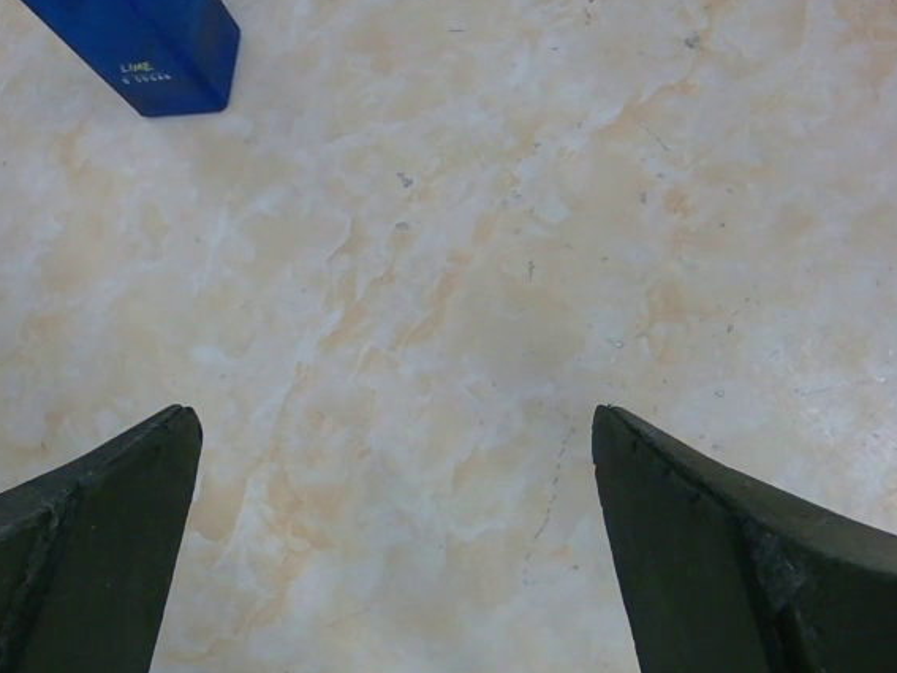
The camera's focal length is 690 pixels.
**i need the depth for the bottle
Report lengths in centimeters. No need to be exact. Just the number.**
32

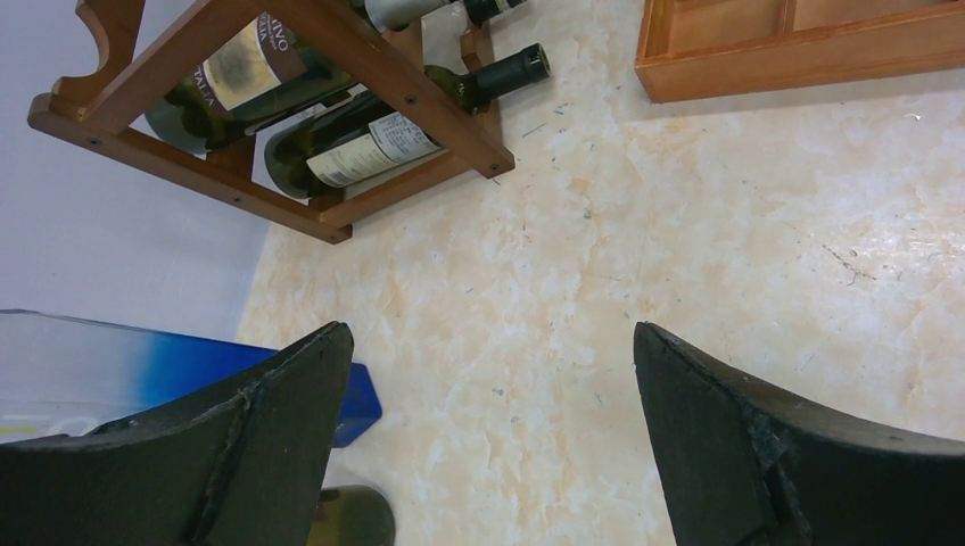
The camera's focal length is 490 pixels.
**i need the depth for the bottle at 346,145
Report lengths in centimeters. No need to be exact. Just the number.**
46

